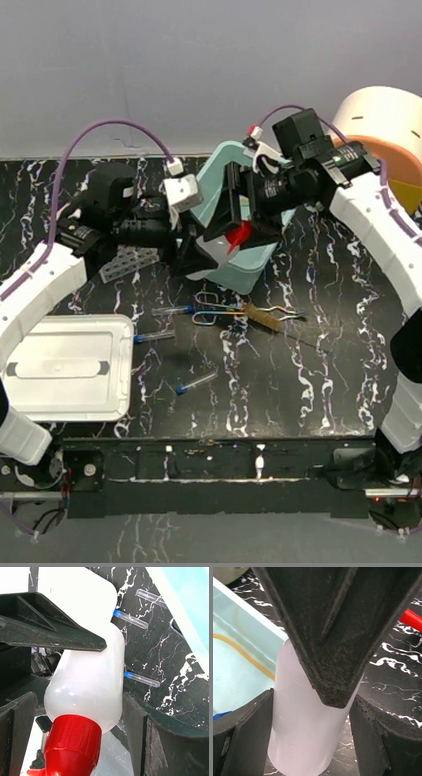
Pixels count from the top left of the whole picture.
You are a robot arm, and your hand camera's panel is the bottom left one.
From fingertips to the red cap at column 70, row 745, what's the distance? 4.9 cm
